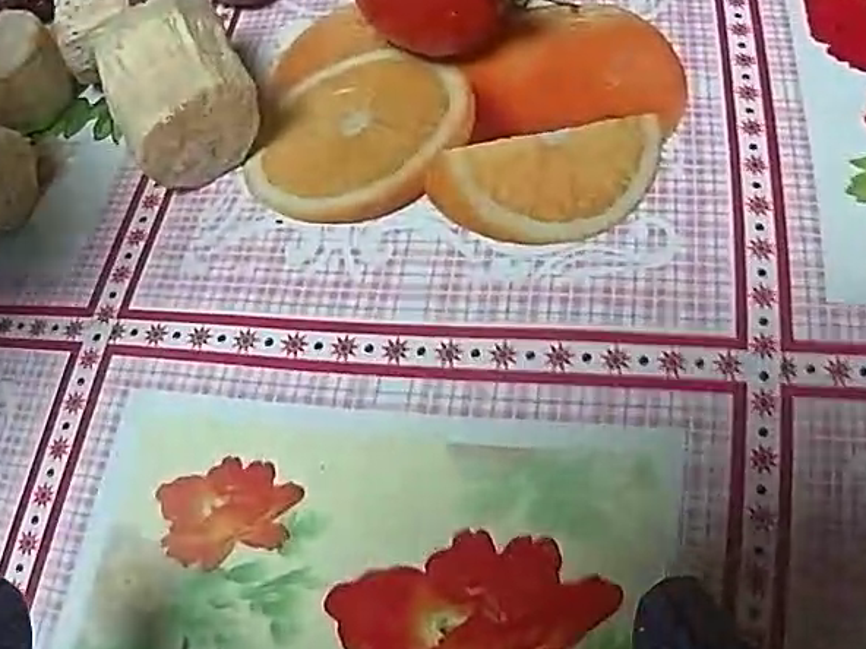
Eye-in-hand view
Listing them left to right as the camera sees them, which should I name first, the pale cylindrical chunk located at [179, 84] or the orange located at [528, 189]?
the pale cylindrical chunk
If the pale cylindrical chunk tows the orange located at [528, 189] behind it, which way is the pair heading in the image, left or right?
left
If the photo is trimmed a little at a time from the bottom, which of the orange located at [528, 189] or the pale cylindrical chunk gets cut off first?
the orange
